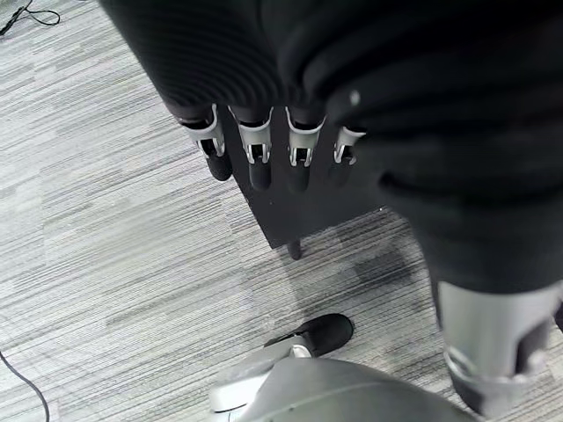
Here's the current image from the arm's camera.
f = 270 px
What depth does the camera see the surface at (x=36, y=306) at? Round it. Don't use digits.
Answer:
Twenty-six inches
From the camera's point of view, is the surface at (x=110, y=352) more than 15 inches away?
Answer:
Yep
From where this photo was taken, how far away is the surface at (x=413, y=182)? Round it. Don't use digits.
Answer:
Three inches
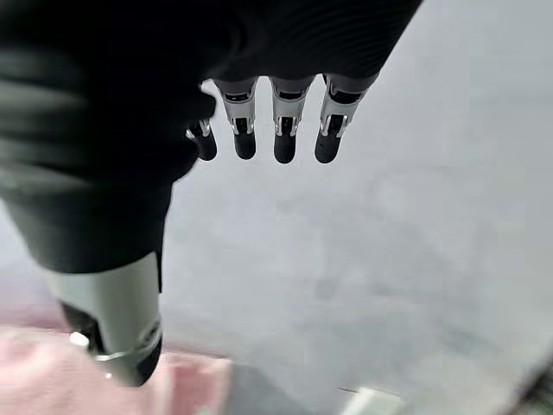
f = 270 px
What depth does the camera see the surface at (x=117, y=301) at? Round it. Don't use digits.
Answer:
Three inches
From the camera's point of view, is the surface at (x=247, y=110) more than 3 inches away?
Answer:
Yep
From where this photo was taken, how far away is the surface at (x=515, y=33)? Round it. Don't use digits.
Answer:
Thirteen inches
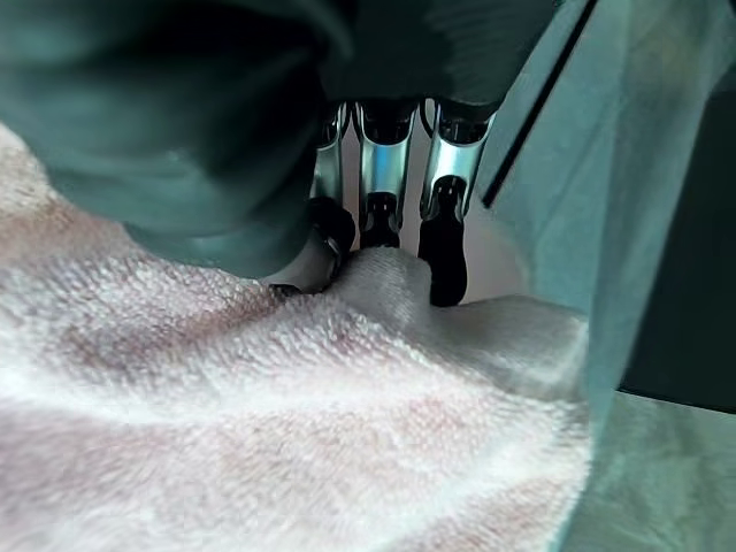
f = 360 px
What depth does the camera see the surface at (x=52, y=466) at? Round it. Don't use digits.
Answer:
Three inches
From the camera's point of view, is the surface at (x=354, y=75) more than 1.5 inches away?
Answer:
Yep
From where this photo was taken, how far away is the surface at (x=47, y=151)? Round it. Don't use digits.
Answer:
Two inches
